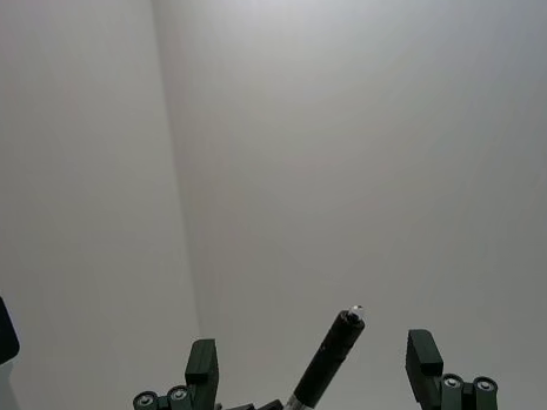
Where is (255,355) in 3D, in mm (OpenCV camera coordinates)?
(-30, 263, 805)

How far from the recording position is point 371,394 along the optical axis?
63.5 cm

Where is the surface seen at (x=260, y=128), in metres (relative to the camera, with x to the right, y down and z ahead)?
(-0.020, -0.122, 0.745)

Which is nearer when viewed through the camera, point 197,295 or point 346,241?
point 346,241

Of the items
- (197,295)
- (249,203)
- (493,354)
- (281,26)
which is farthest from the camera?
(197,295)

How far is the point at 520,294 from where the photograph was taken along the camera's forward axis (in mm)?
482

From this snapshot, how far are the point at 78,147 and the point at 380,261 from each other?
46.9cm

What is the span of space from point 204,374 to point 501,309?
45.0 cm

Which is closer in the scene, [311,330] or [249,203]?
[311,330]

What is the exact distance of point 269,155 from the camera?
736mm

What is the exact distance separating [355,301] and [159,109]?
1.540 feet

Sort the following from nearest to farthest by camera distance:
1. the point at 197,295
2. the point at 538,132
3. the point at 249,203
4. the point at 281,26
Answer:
the point at 538,132
the point at 281,26
the point at 249,203
the point at 197,295

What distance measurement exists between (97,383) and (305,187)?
1.424 ft

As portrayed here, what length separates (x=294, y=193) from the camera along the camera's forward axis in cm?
70.7

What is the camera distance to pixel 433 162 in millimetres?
545

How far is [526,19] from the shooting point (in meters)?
0.453

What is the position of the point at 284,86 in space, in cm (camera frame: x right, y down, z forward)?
(1.7, -17.8, 69.7)

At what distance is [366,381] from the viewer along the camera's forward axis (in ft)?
2.100

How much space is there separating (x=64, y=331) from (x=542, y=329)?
0.620 meters

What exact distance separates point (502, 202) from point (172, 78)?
59.7cm

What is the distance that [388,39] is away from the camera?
568 mm

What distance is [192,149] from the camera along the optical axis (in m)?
0.885

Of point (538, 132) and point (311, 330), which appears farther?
point (311, 330)
